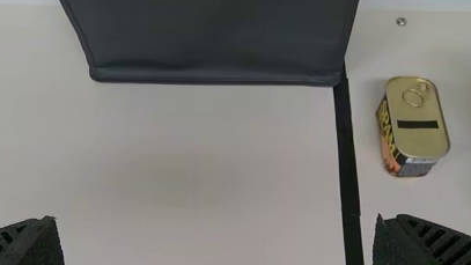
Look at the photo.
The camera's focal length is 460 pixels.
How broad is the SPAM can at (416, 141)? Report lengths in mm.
63 millimetres
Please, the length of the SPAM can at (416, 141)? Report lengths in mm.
108 millimetres
